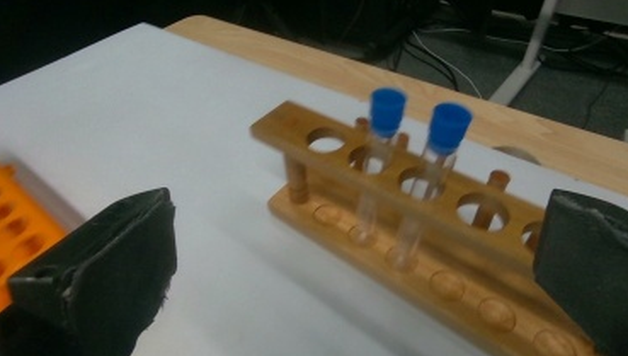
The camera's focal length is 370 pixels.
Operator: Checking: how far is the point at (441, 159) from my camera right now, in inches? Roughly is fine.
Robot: Looks like 6 inches.
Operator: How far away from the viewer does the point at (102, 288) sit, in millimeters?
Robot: Somewhere near 61 millimeters.
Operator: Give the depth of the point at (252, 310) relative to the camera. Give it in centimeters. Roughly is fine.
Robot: Its depth is about 23 centimeters.
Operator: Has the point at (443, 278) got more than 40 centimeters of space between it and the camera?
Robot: Nope.
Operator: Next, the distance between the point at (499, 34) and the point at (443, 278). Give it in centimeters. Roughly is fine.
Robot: Roughly 189 centimeters in a straight line.
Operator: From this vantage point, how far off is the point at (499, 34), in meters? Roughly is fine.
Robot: Somewhere near 1.76 meters.
